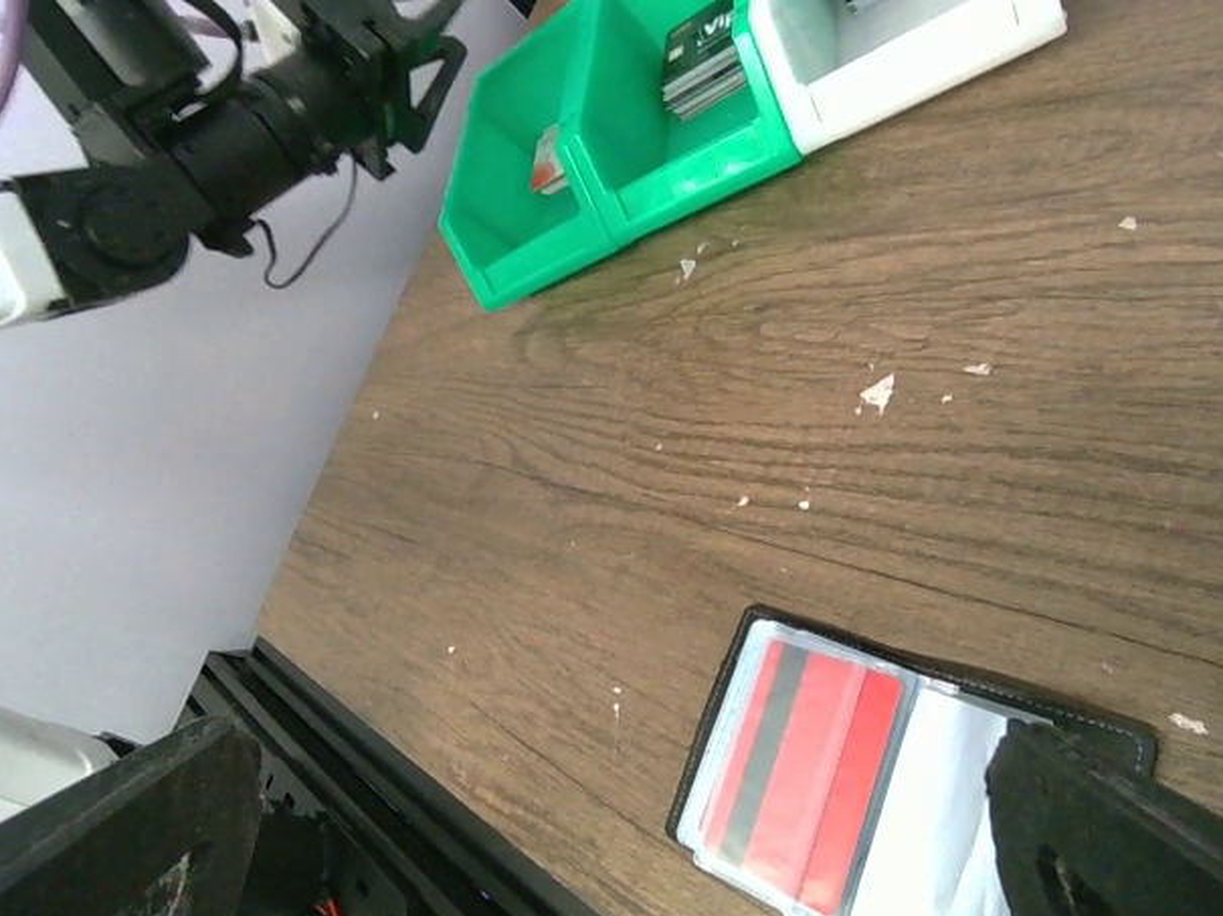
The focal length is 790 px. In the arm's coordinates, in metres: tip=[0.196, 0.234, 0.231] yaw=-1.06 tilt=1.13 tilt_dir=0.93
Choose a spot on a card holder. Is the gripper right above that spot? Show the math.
Card holder: pixel (831, 797)
Where the gripper would land: (1092, 879)
Offset right in the picture ≈ -0.074 m
Offset up in the picture ≈ 0.029 m
Picture right, in the arm's axes = (cos(yaw), sin(yaw)) = (cos(-1.06), sin(-1.06)) = (0.489, -0.872)
Picture up, in the arm's axes = (-sin(yaw), cos(yaw)) = (0.872, 0.489)
Move = offset right × picture right + offset up × picture up = -0.074 × (0.489, -0.872) + 0.029 × (0.872, 0.489) = (-0.011, 0.079) m
Target = tip + move = (0.196, 0.234) + (-0.011, 0.079) = (0.185, 0.313) m
Length of the move = √((-0.011)² + 0.079²) = 0.080 m
Lined up (within 0.02 m)? 0.080 ≥ 0.02, so no
